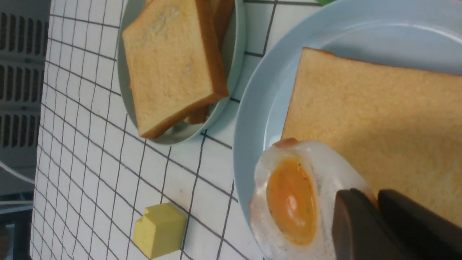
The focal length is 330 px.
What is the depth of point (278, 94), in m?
0.253
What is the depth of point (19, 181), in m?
0.803
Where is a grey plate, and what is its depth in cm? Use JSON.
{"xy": [397, 33], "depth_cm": 19.5}
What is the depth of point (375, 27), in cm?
20.3
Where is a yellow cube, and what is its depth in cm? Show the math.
Position in the image: (159, 226)
Opposite edges: (135, 226), (183, 235)
Size in pixels = sqrt((183 - 135)**2 + (235 - 226)**2) = 49 px
Actual size ~ 4.9 cm
Depth = focal length * actual size / size in pixels = 330 * 4.9 / 49 = 33.0 cm
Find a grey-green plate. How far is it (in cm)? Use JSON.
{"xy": [182, 131], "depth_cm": 32.7}
